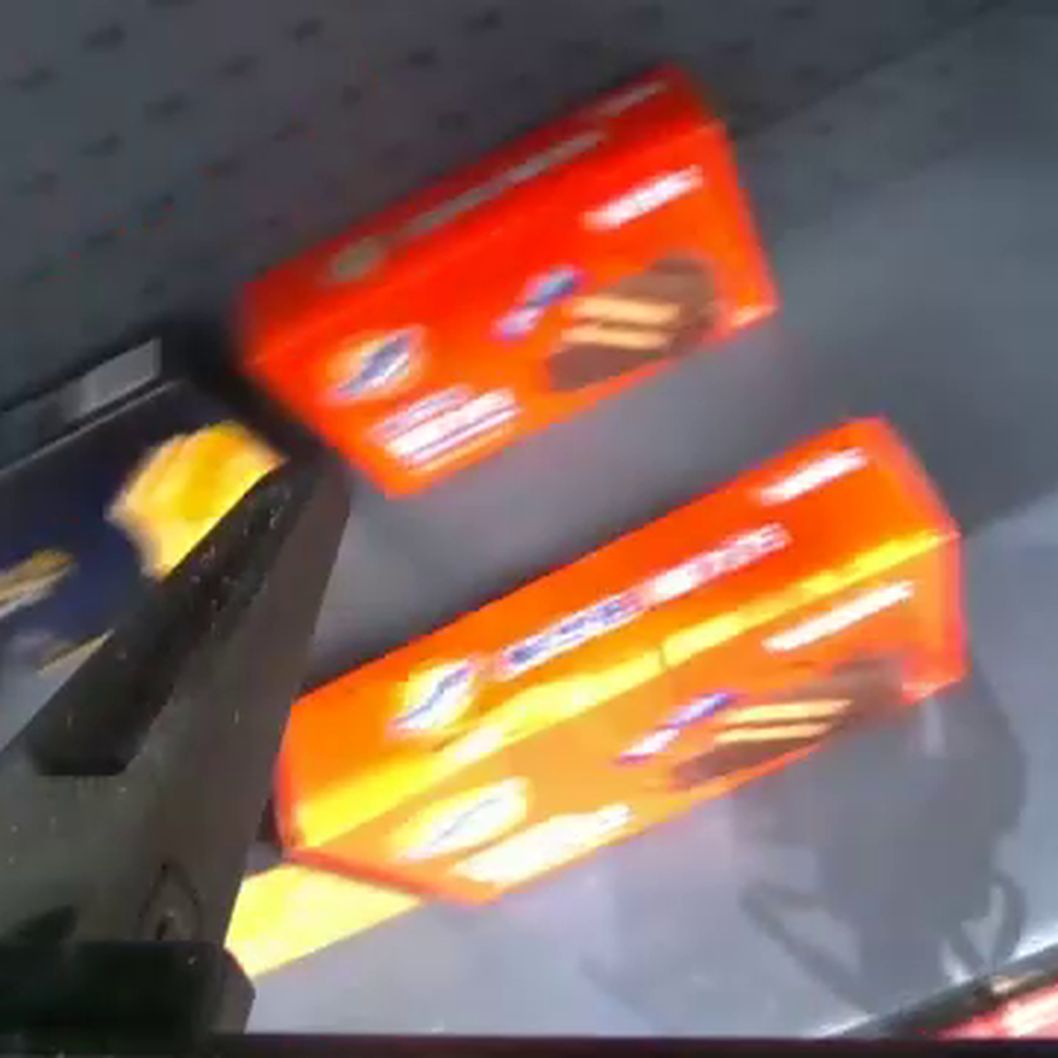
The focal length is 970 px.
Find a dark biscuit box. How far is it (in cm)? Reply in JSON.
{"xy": [1, 548], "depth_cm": 36.4}
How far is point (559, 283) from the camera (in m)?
0.350
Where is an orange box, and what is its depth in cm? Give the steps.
Position in the image: (627, 689)
Edges: (295, 855), (952, 526)
Apparent size = sqrt((952 - 295)^2 + (855 - 526)^2) = 735 px
Real size ≈ 17.8 cm
Distance from the camera = focal length * real size / apparent size = 970 * 17.8 / 735 = 23.5 cm
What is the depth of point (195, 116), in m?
0.304
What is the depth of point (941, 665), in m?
0.292
